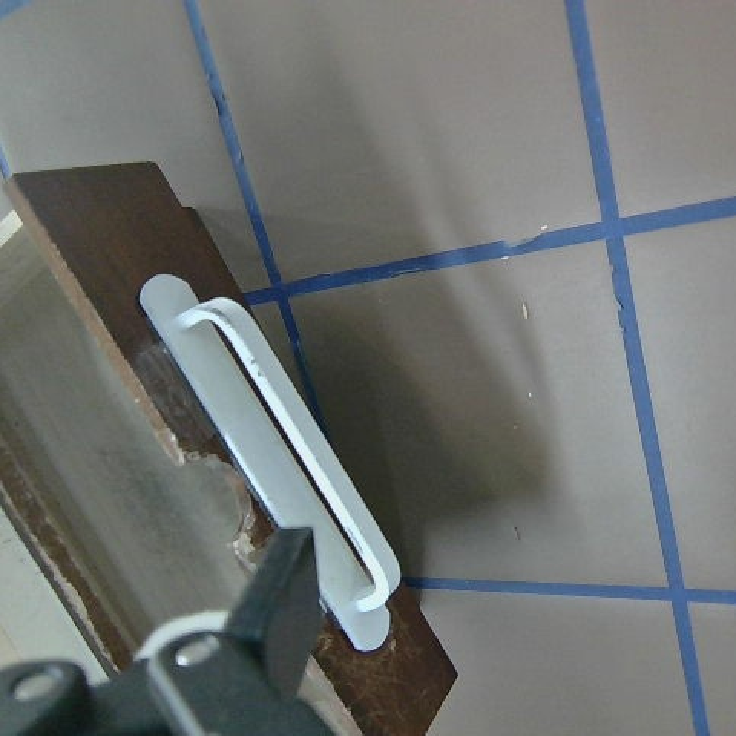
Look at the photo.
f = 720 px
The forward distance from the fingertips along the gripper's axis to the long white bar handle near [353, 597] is 16.4 cm.
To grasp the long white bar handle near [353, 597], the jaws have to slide left.
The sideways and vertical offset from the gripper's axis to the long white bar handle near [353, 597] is 7.4 cm to the left and 10.9 cm down.
